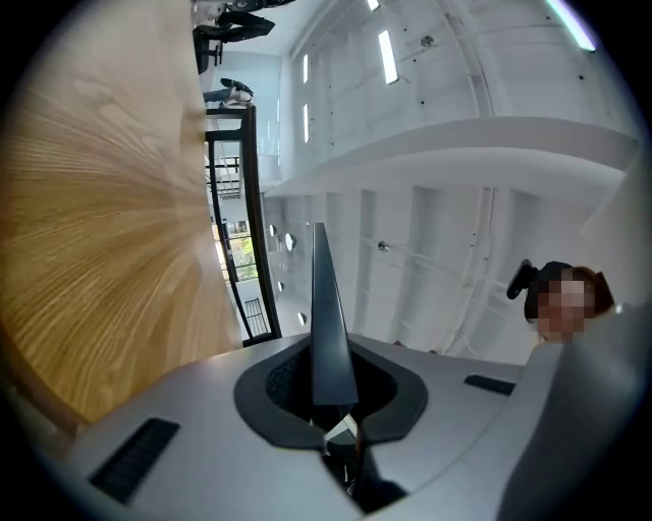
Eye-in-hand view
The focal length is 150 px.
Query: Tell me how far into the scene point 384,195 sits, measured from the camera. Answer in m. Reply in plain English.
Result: From the lens, point 384,195 is about 3.30 metres away.
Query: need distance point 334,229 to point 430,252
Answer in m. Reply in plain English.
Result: As the crow flies, point 334,229 to point 430,252 is 3.14 metres.
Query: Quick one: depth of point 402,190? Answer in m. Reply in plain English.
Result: Along the camera's viewing axis, point 402,190 is 2.84 metres out.
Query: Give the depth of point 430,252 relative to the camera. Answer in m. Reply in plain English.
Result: The distance between the lens and point 430,252 is 2.58 metres.
